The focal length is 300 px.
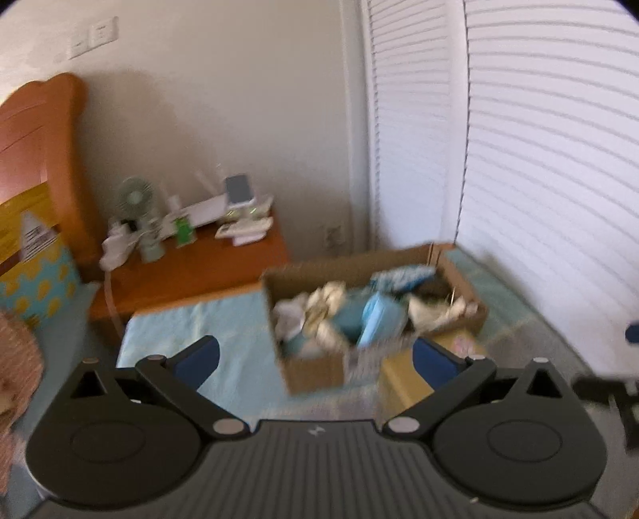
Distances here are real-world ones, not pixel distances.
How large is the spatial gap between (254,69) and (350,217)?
1.963 ft

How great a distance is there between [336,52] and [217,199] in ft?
1.891

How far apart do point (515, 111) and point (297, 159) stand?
2.242ft

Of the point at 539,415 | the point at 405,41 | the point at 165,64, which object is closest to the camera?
the point at 539,415

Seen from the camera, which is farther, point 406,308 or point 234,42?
point 234,42

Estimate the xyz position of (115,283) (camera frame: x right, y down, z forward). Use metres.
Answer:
(-0.478, 0.038, 0.592)

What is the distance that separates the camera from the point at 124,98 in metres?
0.626

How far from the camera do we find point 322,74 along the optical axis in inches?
29.93

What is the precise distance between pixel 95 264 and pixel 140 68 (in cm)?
57.4

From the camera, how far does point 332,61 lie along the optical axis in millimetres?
742

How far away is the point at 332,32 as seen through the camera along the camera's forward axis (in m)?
0.690

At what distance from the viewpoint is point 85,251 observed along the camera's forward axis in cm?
61.7

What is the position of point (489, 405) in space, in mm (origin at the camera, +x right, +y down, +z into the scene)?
(44, 35, 61)

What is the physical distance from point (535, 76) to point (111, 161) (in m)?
1.016

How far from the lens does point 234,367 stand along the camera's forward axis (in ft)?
1.063

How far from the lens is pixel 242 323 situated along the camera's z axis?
384mm

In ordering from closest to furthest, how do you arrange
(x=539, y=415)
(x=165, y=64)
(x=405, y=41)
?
(x=539, y=415)
(x=405, y=41)
(x=165, y=64)

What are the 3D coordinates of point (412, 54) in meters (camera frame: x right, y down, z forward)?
(0.217, -0.479, 0.518)

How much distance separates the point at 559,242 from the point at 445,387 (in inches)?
14.23

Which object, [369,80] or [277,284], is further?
[369,80]

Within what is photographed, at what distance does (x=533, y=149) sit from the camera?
11.59 inches

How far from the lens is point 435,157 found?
57.2cm

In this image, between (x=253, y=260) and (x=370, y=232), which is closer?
(x=253, y=260)
